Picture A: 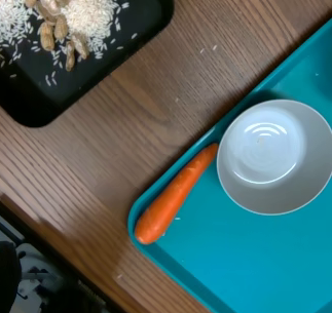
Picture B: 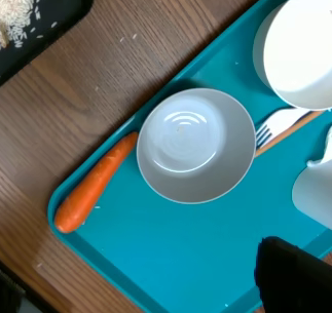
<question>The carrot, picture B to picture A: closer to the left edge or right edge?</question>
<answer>Right edge</answer>
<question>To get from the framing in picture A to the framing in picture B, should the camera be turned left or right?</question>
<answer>Right</answer>
